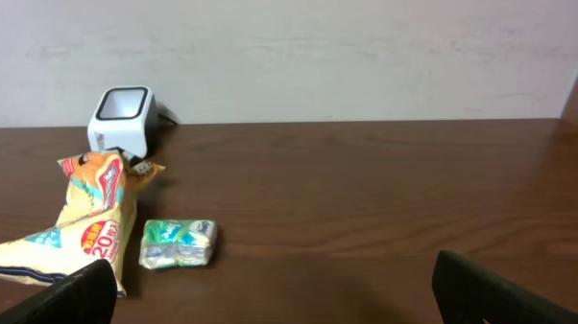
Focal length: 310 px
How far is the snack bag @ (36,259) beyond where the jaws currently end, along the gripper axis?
approximately 13.1 centimetres
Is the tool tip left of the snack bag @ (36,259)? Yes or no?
no
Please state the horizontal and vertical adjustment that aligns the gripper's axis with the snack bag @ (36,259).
left: 19.4 centimetres / down: 10.3 centimetres
